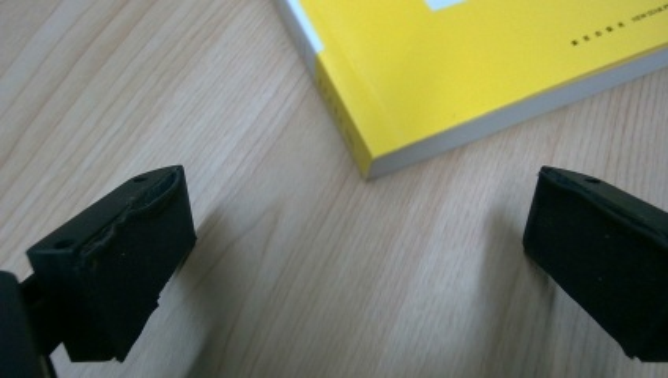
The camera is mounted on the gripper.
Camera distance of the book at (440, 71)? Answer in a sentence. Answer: The book at (440, 71) lies at roughly 99 mm from the camera.
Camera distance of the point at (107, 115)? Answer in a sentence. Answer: The point at (107, 115) lies at roughly 111 mm from the camera.
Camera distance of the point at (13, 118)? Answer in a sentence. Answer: The point at (13, 118) lies at roughly 110 mm from the camera.
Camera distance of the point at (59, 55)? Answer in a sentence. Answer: The point at (59, 55) lies at roughly 120 mm from the camera.
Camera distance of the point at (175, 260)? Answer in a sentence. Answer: The point at (175, 260) lies at roughly 76 mm from the camera.
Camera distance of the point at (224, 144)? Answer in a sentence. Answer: The point at (224, 144) lies at roughly 107 mm from the camera.
